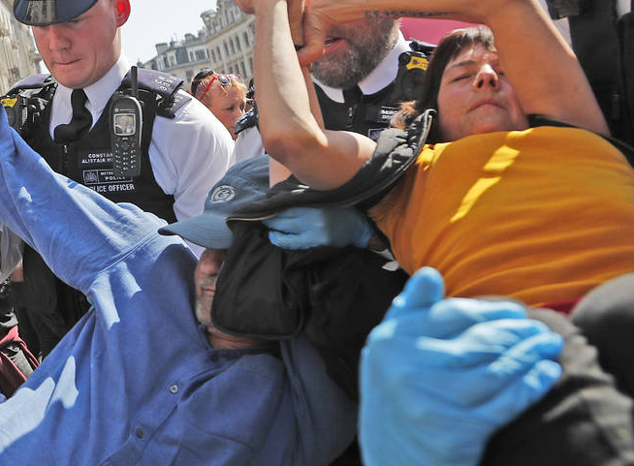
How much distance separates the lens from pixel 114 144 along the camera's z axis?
3381 millimetres

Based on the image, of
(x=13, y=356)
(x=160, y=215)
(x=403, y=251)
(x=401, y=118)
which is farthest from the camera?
(x=13, y=356)

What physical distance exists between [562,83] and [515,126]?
156 mm

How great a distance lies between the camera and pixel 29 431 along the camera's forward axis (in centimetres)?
225

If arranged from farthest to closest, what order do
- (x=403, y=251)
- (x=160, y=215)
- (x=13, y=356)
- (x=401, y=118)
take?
(x=13, y=356), (x=160, y=215), (x=401, y=118), (x=403, y=251)

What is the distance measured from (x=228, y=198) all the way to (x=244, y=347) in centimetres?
40

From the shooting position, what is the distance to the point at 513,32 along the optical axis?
2225 mm

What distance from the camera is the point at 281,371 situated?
2.28 meters

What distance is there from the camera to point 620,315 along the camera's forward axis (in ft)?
4.49

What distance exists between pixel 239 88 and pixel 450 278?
6077mm

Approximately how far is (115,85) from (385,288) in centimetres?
186

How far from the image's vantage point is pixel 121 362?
232cm

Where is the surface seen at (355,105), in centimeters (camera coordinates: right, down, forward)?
(13, -44, 305)

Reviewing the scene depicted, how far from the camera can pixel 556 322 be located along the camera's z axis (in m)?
1.42

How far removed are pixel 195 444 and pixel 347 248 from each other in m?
0.59

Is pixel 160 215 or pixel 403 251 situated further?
pixel 160 215

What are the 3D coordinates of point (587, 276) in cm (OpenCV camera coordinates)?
(49, 8, 166)

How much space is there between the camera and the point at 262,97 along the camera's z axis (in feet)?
6.72

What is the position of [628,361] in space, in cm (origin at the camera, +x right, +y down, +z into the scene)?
(46, 19, 135)

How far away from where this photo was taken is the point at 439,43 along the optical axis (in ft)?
8.42

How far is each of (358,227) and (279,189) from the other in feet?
0.70

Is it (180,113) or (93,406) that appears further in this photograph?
(180,113)

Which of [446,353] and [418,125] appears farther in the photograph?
[418,125]
